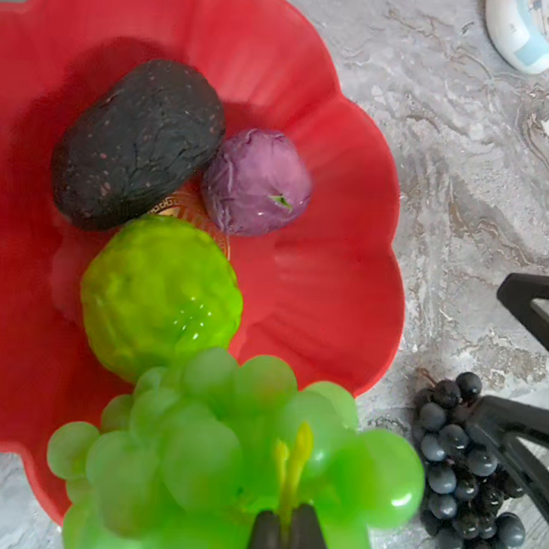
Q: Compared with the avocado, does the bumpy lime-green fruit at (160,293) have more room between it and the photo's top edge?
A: Yes
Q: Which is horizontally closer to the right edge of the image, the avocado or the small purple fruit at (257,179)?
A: The small purple fruit
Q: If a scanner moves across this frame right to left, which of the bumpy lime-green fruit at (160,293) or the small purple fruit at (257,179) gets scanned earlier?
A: The small purple fruit
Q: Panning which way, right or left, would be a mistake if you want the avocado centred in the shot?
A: Right
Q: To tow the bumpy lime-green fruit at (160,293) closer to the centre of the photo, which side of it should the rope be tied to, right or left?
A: Right
